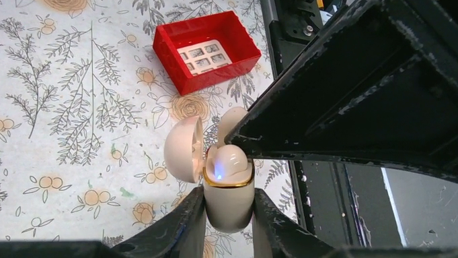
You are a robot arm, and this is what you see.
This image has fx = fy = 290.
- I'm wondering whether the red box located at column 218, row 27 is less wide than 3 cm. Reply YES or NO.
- NO
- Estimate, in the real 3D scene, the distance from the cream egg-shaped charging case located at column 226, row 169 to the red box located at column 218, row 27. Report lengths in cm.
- I get 26.8 cm.
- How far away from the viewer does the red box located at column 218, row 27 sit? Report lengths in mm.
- 335 mm from the camera.
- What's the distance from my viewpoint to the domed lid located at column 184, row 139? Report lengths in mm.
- About 116 mm.
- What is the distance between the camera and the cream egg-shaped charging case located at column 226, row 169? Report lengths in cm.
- It's 11.8 cm away.
